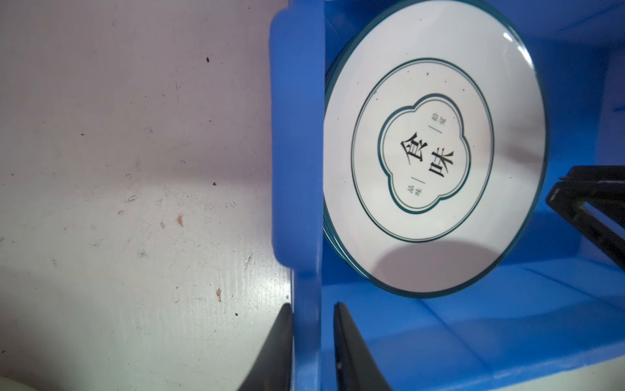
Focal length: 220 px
1. Would the blue bin at (537, 321) mostly fit inside a crop of the image's left half?
no
2. Would tapping the blue bin at (537, 321) from the right move it closer to the middle of the image?
yes
